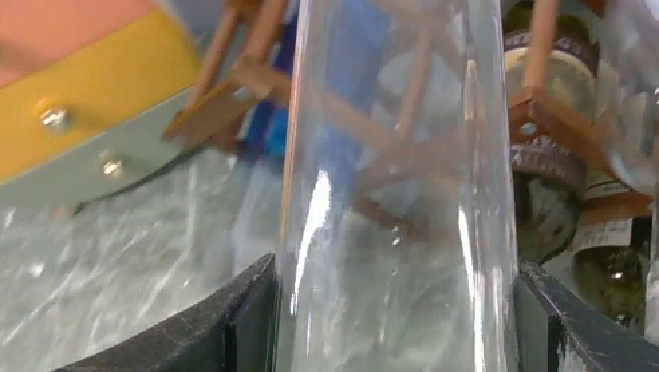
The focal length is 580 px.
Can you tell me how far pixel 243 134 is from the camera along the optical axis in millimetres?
424

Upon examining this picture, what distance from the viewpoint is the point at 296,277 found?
0.141 meters

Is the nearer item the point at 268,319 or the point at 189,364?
the point at 189,364

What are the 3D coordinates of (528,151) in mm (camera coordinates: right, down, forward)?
(110, -19, 310)

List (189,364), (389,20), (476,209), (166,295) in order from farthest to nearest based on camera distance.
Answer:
(166,295) → (389,20) → (476,209) → (189,364)

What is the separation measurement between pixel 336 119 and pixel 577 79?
235mm

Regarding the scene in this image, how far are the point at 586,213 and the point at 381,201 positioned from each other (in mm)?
244

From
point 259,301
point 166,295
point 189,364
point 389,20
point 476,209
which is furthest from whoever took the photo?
point 166,295

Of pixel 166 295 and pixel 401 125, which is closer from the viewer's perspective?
pixel 401 125

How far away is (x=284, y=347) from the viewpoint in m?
0.128

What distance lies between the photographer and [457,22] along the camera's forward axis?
6.45 inches

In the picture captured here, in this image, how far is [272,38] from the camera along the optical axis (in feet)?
1.125

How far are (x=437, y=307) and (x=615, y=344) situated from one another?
0.055 m

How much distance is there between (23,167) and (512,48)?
0.400 metres

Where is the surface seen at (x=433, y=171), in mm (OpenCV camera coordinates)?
(27, -4, 147)

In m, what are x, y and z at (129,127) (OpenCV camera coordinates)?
(-0.165, -0.048, 0.524)

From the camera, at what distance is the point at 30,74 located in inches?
17.79

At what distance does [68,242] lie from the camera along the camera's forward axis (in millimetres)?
597

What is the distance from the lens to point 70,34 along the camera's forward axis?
439mm

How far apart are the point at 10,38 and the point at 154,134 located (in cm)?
14.1

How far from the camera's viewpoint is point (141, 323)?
0.539m

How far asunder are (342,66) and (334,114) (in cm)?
1.5

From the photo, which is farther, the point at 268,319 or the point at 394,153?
the point at 394,153
